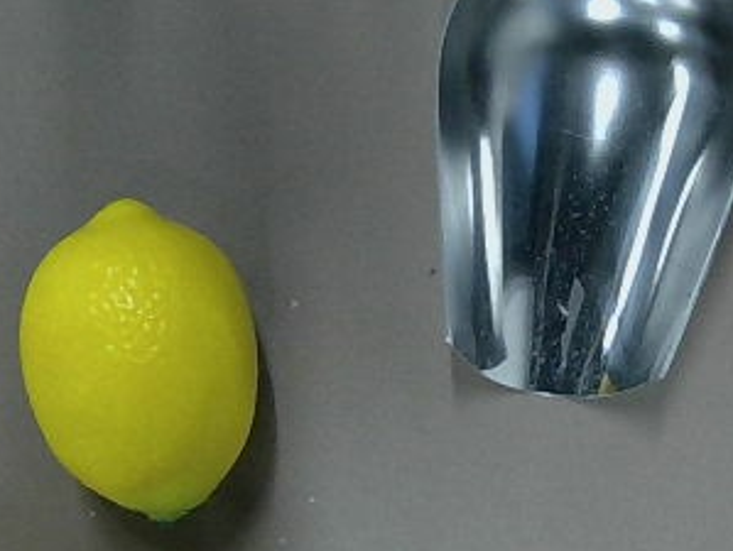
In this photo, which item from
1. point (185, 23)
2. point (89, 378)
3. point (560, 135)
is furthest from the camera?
point (185, 23)

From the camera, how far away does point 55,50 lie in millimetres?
391

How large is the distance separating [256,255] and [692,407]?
0.15m

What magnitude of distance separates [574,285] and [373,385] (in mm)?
75

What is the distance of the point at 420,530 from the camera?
1.222ft

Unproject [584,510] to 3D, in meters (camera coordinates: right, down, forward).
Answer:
(0.072, 0.078, 0.367)

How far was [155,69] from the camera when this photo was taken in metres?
0.39

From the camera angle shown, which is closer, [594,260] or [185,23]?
[594,260]

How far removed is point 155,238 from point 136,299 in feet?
0.07

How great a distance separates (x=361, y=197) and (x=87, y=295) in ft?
0.32

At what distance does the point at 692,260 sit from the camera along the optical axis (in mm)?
344

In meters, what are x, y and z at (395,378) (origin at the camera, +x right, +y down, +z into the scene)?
(0.010, 0.034, 0.375)

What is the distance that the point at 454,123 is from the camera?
1.134 ft

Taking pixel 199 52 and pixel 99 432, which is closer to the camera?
pixel 99 432

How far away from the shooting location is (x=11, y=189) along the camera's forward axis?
390 mm

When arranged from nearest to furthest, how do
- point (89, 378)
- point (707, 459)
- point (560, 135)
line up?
point (89, 378) → point (560, 135) → point (707, 459)

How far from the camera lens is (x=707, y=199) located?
13.36 inches

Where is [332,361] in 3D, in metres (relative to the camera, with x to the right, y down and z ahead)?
(-0.011, 0.028, 0.378)

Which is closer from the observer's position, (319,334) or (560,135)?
(560,135)

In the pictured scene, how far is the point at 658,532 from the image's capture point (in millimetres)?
364

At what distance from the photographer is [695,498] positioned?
0.36m

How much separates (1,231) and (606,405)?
0.21 m
